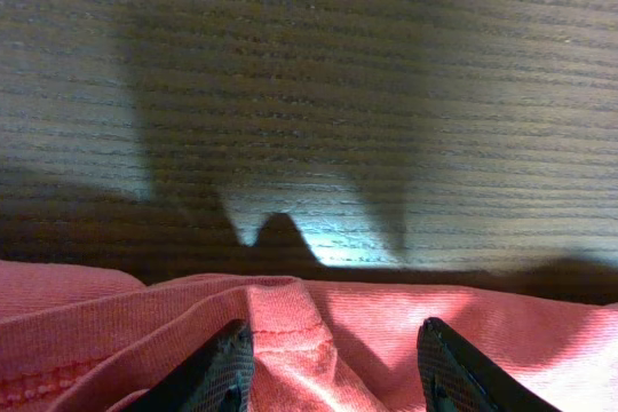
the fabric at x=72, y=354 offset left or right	left by 2.2 inches
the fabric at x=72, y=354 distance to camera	3.1 inches
